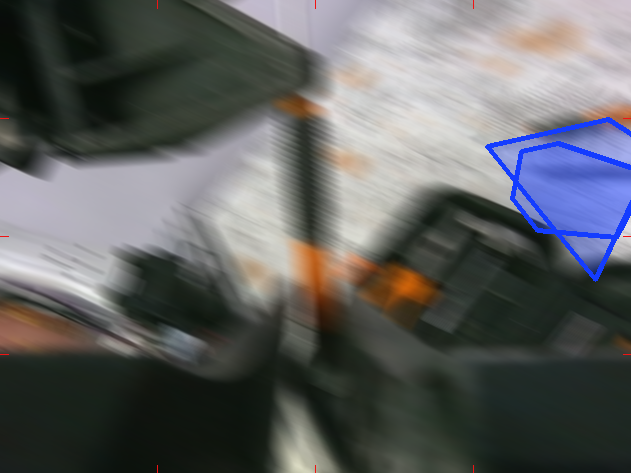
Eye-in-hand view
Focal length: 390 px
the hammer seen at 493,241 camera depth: 326 millimeters
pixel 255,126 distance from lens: 755 millimeters
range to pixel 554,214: 330 millimeters
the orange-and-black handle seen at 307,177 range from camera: 121 millimeters
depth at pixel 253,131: 758 millimeters
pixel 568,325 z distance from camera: 271 millimeters
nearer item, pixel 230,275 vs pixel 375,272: Pixel 375,272
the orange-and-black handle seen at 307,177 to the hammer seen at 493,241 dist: 255 millimeters
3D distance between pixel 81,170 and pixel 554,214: 692 millimeters
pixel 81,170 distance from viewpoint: 649 millimeters
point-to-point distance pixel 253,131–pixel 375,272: 488 millimeters
